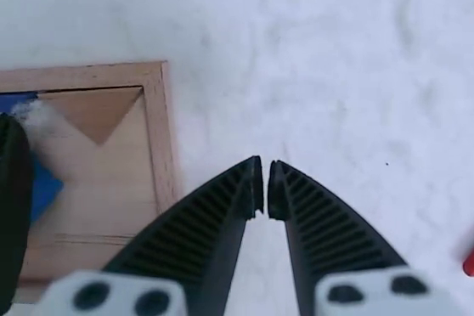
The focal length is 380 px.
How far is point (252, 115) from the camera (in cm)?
16.9
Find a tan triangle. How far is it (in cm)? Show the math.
Pixel: (95, 111)
Endpoints: (89, 90), (92, 139)
Apparent span = √((92 - 89)² + (139 - 90)²) = 49 px
Actual span ≈ 2.3 cm
Distance = focal length × actual span / apparent span = 380 × 2.3 / 49 = 17.8 cm
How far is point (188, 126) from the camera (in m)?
0.174
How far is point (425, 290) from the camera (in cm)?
7.6
